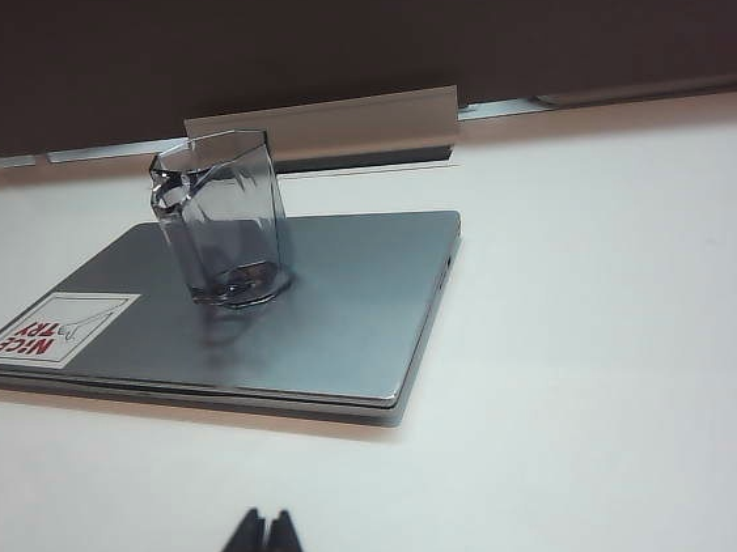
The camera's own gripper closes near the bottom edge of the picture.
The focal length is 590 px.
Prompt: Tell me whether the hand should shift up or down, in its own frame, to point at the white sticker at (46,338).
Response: Down

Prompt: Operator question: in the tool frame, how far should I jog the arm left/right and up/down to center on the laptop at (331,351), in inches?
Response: 0.3 in to the right / 4.9 in down

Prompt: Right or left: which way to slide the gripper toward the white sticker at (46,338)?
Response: Left

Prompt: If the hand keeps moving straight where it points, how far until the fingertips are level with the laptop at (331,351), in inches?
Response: About 8.7 in

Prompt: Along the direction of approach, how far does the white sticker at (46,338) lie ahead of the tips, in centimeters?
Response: About 28.9 cm

